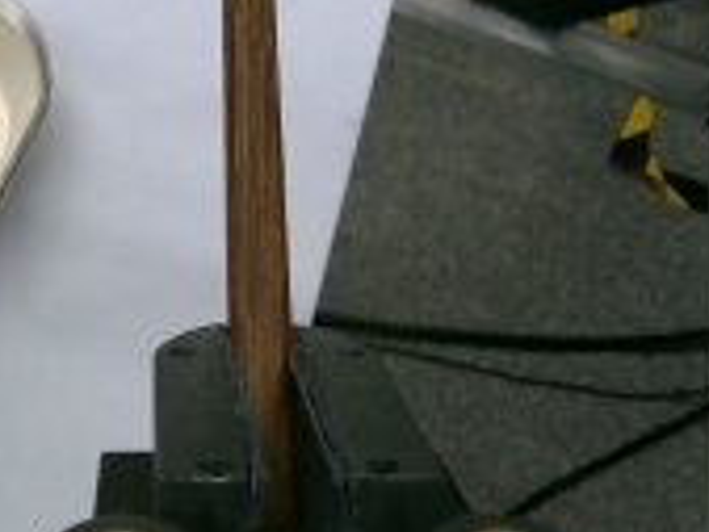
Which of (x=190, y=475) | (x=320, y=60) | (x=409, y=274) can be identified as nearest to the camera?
(x=190, y=475)

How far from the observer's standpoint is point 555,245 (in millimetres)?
1105

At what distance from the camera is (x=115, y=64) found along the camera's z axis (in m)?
0.223

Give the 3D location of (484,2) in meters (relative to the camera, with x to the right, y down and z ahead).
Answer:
(0.159, -0.339, 1.265)

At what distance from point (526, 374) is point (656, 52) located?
533 mm

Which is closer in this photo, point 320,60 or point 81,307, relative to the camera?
point 81,307

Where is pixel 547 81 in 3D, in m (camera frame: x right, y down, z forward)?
(0.232, -0.228, 1.234)

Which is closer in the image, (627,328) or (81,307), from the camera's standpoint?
(81,307)

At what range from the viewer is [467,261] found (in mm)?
1052

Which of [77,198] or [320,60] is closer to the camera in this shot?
[77,198]

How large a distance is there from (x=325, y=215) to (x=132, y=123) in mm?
51

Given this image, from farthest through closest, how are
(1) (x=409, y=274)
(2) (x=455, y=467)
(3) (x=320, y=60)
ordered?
(1) (x=409, y=274) > (2) (x=455, y=467) > (3) (x=320, y=60)

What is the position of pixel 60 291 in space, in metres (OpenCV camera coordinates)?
(-0.063, 0.005, 0.188)

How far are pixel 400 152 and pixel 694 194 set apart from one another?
0.372 metres

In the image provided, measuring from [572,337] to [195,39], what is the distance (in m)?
0.867

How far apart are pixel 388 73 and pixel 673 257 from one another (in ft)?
1.304

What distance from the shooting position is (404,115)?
1132mm

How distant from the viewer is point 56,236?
0.637 feet

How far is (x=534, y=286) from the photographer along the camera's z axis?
3.490 ft

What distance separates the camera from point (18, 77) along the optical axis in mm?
200

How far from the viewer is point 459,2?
1.257 m

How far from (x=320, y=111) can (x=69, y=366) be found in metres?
0.097

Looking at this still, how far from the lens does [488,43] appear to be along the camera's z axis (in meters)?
1.236
